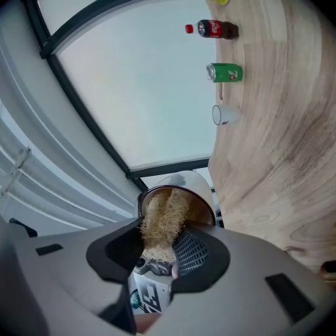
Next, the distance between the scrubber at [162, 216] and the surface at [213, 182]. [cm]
About 81.3 cm.
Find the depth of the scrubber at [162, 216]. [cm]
About 9.5 cm.
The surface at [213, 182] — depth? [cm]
About 80.5 cm.
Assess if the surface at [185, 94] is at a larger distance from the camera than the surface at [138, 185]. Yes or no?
No.
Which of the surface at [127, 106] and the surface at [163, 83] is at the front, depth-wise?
The surface at [163, 83].
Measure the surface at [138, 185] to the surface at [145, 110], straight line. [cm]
About 120.8 cm.
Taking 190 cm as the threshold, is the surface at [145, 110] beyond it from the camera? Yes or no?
No.
